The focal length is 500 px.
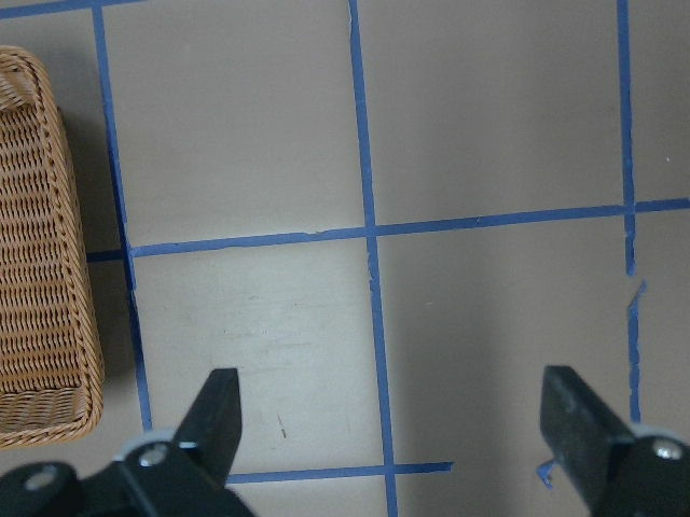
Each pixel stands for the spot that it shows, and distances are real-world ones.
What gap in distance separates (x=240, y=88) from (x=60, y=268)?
0.796ft

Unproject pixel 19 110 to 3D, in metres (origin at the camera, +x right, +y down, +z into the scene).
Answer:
(-0.313, -0.137, 0.471)

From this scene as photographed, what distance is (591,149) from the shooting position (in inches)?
18.06

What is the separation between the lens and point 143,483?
9.1 centimetres

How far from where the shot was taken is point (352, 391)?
49.3cm

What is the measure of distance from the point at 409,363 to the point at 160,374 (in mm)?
246

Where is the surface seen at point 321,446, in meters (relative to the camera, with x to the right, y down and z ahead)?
(-0.032, 0.188, 0.500)

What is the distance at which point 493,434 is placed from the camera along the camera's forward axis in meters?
0.490

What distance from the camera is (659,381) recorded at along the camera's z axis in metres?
0.477

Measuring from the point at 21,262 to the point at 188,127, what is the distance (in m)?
0.207

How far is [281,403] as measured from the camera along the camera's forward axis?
1.632 feet

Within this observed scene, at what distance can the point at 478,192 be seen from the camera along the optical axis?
46.7 cm

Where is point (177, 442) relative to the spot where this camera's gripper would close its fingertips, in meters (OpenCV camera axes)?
(-0.049, 0.001, -0.052)

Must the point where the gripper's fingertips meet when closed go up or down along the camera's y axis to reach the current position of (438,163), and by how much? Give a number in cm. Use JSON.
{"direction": "up", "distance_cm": 12.5}

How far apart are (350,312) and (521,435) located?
0.204 m

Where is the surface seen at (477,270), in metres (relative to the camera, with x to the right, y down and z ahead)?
(0.116, 0.013, 0.475)

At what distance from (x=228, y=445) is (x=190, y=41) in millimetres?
434

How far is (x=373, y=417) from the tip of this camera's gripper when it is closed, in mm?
356

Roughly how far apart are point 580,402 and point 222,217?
1.344 ft

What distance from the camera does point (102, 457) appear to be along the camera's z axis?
513mm

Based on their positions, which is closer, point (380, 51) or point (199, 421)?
point (199, 421)

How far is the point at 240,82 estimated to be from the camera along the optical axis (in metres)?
0.468

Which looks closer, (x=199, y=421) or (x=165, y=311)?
(x=199, y=421)

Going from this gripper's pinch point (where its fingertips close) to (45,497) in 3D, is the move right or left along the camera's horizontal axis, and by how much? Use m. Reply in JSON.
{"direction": "left", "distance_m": 0.065}
